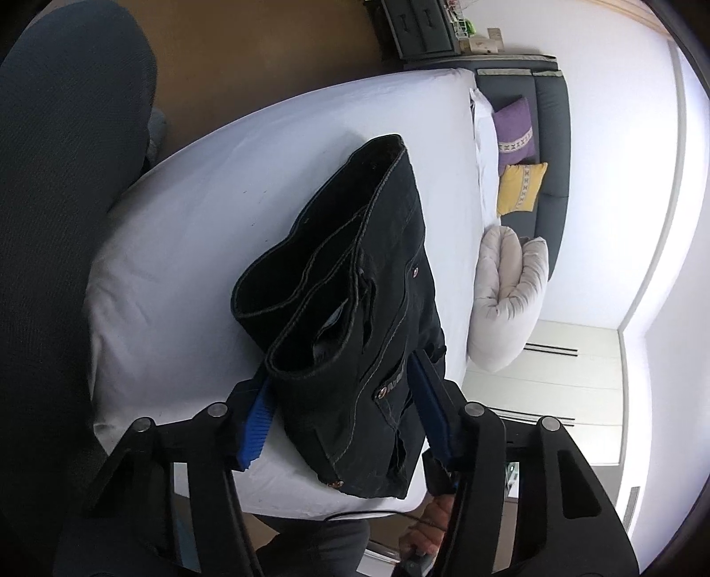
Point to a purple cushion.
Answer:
(515, 131)

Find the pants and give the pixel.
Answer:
(368, 284)

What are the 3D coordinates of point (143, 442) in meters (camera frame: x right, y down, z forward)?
(-0.065, 0.047, 0.057)

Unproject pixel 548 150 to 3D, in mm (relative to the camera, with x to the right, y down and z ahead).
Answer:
(1182, -844, 1180)

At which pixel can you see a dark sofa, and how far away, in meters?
(550, 147), 1.151 meters

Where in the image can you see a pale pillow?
[506, 302]

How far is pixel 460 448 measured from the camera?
0.066m

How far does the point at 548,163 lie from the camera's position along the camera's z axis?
1233mm

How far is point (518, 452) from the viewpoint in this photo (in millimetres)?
62

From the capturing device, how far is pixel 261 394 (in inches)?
3.88

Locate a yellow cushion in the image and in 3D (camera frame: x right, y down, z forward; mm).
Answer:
(522, 189), at (1011, -604, 1330)

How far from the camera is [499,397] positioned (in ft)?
6.742

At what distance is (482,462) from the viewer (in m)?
0.055

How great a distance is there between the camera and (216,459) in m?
0.058

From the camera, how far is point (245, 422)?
0.079m

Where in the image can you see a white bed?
[213, 249]
